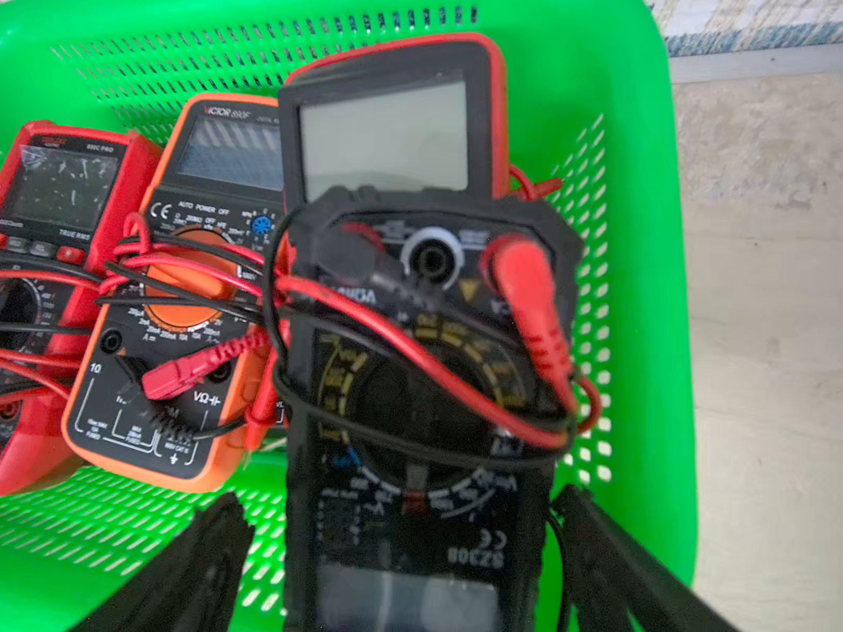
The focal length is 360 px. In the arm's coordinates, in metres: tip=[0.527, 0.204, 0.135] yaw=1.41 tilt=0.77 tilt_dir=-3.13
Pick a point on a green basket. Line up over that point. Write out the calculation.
Green basket: at (19, 562)
Where the gripper would land: (403, 516)
Offset right in the image ~ -0.153 m
Offset up in the image ~ -0.027 m
Image right, in the arm's axes = (cos(yaw), sin(yaw)) = (cos(1.41), sin(1.41)) = (0.160, 0.987)
Image up, in the arm's axes = (-sin(yaw), cos(yaw)) = (-0.987, 0.160)
Move = offset right * image right + offset up * image up = -0.153 * (0.160, 0.987) + (-0.027) * (-0.987, 0.160) = (0.002, -0.155) m
Target = tip + move = (0.527, 0.204) + (0.002, -0.155) = (0.529, 0.049) m
Length of the move = sqrt(0.002**2 + (-0.155)**2) = 0.155 m
Lined up before the move (within 0.02 m)? 0.155 >= 0.02, so no
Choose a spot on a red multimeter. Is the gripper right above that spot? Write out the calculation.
Red multimeter: at (394, 119)
Where the gripper would land: (403, 516)
Offset right in the image ~ -0.003 m
Offset up in the image ~ 0.121 m
Image right, in the arm's axes = (cos(yaw), sin(yaw)) = (cos(1.41), sin(1.41)) = (0.160, 0.987)
Image up, in the arm's axes = (-sin(yaw), cos(yaw)) = (-0.987, 0.160)
Move = offset right * image right + offset up * image up = -0.003 * (0.160, 0.987) + 0.121 * (-0.987, 0.160) = (-0.120, 0.016) m
Target = tip + move = (0.527, 0.204) + (-0.120, 0.016) = (0.407, 0.220) m
Length of the move = sqrt((-0.120)**2 + 0.016**2) = 0.121 m
Lined up (within 0.02 m)? 0.121 >= 0.02, so no
